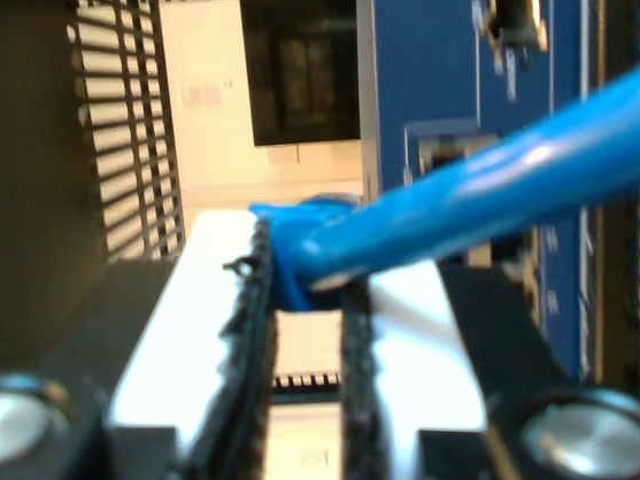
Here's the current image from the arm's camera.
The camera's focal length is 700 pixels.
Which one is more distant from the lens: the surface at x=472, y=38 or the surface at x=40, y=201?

The surface at x=40, y=201

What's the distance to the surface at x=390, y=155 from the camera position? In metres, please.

About 0.166 meters

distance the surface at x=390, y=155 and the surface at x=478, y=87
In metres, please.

About 0.025 meters

